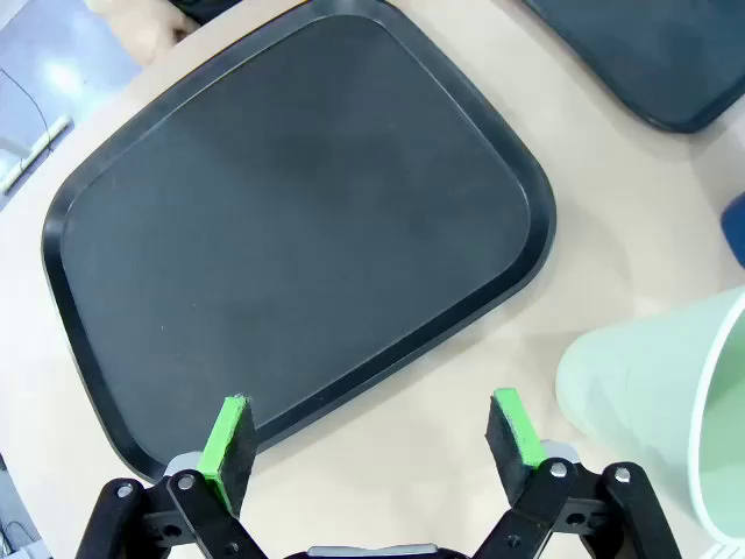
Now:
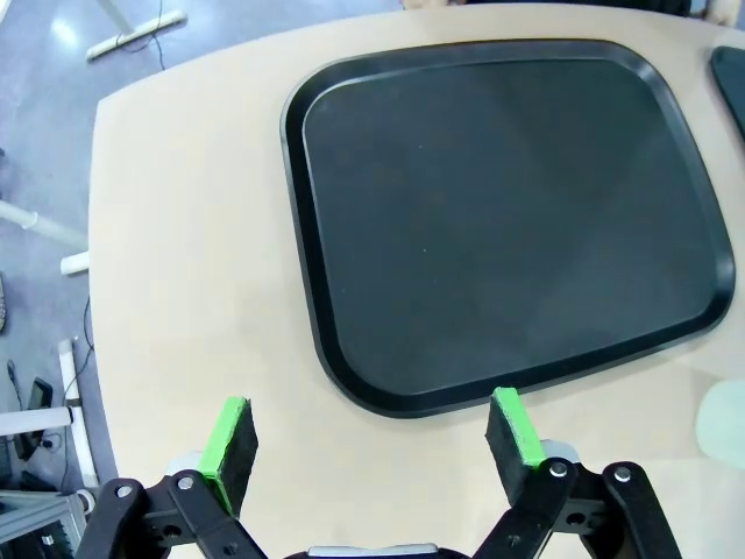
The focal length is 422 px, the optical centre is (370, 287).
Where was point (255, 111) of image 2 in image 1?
[34, 250]
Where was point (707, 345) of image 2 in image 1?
[539, 300]
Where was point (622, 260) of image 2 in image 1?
[368, 250]
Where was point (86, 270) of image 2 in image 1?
hidden
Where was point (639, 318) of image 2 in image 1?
[412, 309]
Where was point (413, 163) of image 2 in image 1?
[137, 247]
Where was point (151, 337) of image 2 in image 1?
[34, 460]
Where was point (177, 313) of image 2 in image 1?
[40, 438]
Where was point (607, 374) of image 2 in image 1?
[390, 387]
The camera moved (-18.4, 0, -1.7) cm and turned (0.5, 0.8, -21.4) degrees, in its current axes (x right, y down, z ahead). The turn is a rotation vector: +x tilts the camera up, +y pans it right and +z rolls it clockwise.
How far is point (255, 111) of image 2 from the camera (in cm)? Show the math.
In image 1: (34, 250)
Lens distortion: too large to triangulate
Depth: about 30.8 cm
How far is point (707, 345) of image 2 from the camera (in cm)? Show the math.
In image 1: (539, 300)
Lens distortion: too large to triangulate
Depth: about 26.3 cm
